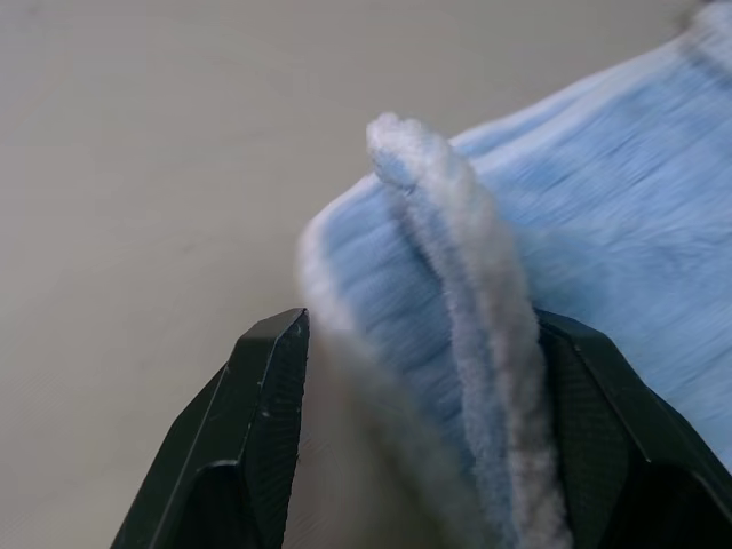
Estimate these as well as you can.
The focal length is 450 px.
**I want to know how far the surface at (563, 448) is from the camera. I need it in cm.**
Roughly 7.1 cm.

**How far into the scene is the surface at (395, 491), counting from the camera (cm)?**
Roughly 8.5 cm.

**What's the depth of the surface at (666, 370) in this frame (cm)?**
Roughly 9.3 cm.

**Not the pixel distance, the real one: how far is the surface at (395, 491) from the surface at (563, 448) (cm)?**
Roughly 3.2 cm.

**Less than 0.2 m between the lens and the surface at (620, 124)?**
Yes.

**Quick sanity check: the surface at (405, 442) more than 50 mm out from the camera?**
Yes.

